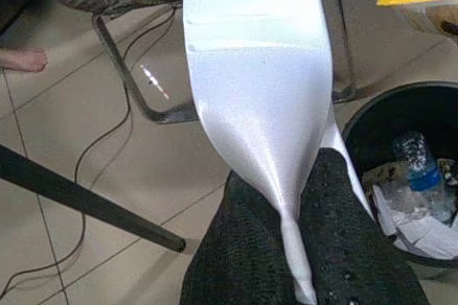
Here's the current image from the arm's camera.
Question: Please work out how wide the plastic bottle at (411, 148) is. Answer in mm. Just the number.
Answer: 48

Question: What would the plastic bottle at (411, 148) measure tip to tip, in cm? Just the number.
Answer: 14.7

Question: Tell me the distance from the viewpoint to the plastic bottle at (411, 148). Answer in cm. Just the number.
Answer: 63.0

